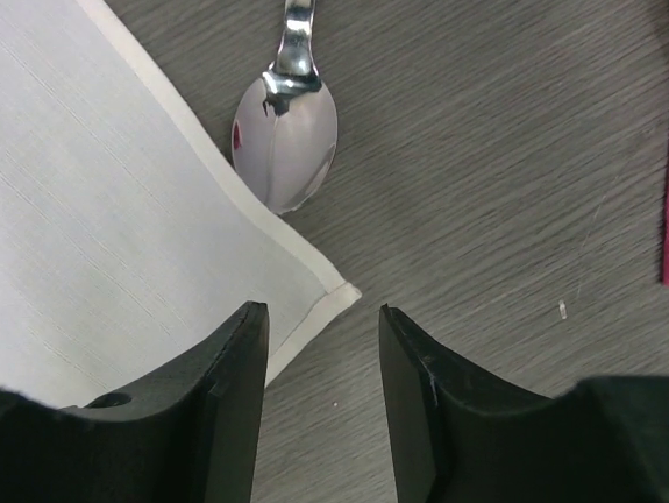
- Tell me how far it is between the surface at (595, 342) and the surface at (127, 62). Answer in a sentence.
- The 3D distance between the surface at (595, 342) and the surface at (127, 62) comes to 237 mm.
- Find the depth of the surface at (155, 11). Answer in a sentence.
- The depth of the surface at (155, 11) is 188 mm.
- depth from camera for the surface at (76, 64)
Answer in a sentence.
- The picture puts the surface at (76, 64) at a depth of 187 mm.
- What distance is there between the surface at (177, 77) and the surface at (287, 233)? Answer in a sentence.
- Measured in 3D, the distance from the surface at (177, 77) to the surface at (287, 233) is 79 mm.
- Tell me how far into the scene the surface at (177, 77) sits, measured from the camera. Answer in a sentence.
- The surface at (177, 77) is at a depth of 190 mm.
